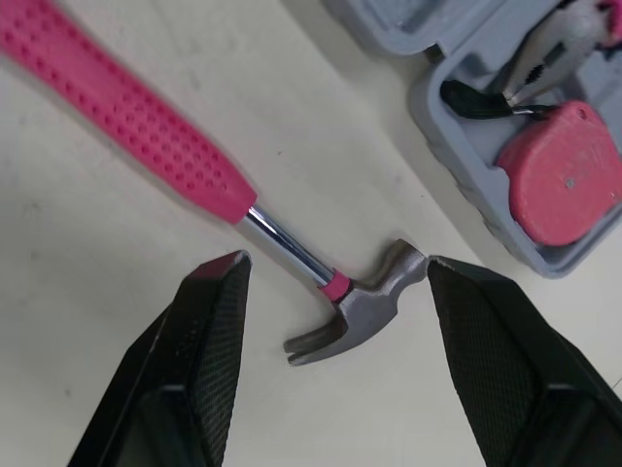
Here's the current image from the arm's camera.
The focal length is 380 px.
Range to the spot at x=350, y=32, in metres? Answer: 0.14 metres
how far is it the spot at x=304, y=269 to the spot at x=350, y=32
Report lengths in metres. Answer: 0.09 metres
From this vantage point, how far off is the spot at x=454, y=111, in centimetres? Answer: 15 centimetres
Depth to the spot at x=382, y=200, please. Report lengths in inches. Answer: 6 inches
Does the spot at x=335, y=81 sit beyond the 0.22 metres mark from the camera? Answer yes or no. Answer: no
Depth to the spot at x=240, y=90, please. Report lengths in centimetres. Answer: 14 centimetres
